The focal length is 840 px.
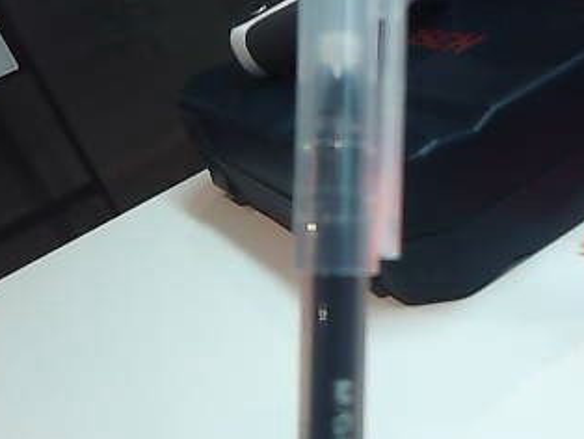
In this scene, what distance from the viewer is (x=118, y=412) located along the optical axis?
0.495 m

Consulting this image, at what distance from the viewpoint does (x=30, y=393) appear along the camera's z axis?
0.560m

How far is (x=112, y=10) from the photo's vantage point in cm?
240.4

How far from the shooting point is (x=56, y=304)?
673 mm

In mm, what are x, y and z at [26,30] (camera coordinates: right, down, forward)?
(-658, -471, 2289)

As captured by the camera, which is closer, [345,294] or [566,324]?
[345,294]

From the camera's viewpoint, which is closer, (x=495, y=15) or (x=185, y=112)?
(x=495, y=15)

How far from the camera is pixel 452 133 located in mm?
423

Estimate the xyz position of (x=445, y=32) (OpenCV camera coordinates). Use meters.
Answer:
(0.103, -0.125, 0.570)

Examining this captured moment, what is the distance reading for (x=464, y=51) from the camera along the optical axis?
0.523 m

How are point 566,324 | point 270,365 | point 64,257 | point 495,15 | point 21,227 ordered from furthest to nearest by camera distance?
point 21,227, point 64,257, point 495,15, point 270,365, point 566,324

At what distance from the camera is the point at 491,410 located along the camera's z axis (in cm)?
36.4

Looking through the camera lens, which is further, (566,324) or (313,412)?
(566,324)

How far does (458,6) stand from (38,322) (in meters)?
0.387

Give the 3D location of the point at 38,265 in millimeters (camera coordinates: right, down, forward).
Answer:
(-217, 41, 766)

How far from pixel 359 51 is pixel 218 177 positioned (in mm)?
592

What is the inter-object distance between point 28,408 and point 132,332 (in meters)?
0.078

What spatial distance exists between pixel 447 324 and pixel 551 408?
9.6 cm

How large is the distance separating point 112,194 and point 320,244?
2424mm

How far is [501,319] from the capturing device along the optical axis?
42.1 cm

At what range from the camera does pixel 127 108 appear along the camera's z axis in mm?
2458

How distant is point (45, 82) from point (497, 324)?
208.4cm

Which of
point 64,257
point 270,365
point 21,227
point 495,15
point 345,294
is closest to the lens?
point 345,294
